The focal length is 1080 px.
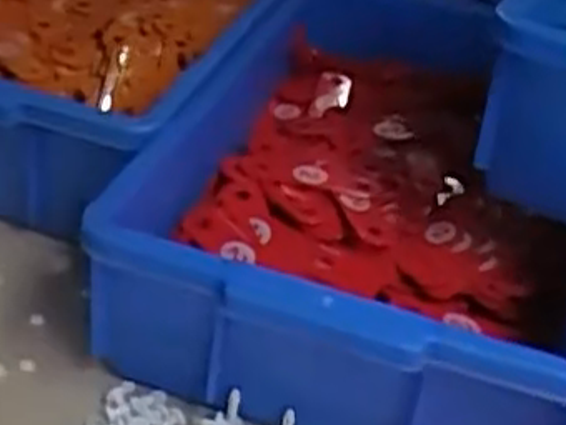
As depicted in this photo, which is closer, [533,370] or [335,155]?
[533,370]

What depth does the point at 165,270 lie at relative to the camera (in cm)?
47.4

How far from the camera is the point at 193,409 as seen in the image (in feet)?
1.752

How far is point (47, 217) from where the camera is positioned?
2.024 ft

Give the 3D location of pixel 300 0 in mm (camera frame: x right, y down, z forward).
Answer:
(11, -139, 708)

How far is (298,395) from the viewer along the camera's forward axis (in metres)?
0.512

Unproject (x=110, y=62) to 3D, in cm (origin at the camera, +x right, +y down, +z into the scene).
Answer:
(-11.4, -9.9, 71.6)

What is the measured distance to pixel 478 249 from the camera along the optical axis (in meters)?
0.598

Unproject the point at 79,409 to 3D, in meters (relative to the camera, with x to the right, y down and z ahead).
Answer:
(-0.098, 0.094, 0.523)

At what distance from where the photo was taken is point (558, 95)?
0.485 meters

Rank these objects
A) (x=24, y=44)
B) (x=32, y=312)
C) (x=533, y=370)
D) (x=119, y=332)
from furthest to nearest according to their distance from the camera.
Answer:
(x=24, y=44) > (x=32, y=312) > (x=119, y=332) > (x=533, y=370)

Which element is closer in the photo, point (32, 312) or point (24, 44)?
point (32, 312)

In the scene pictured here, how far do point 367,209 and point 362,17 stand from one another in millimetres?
175

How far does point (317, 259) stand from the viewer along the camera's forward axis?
22.39 inches

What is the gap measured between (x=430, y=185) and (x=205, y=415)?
0.200m

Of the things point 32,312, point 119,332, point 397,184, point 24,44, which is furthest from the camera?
point 24,44

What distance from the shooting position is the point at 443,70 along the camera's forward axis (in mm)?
731

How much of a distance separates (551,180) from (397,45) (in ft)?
0.750

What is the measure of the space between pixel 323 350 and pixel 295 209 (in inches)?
5.55

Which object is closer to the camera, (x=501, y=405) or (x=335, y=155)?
(x=501, y=405)

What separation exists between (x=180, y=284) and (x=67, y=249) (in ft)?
0.553

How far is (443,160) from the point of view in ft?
2.171

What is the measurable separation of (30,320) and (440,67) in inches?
12.94
